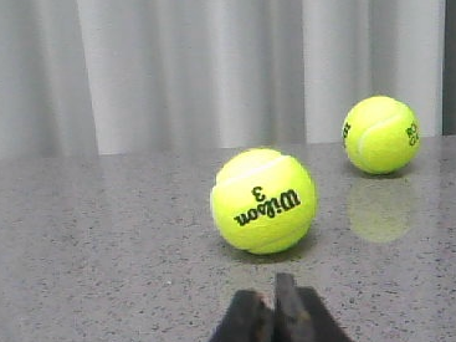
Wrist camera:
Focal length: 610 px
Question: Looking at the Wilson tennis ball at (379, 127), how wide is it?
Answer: ~6.3 cm

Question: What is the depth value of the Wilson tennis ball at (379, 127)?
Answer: ~51.0 cm

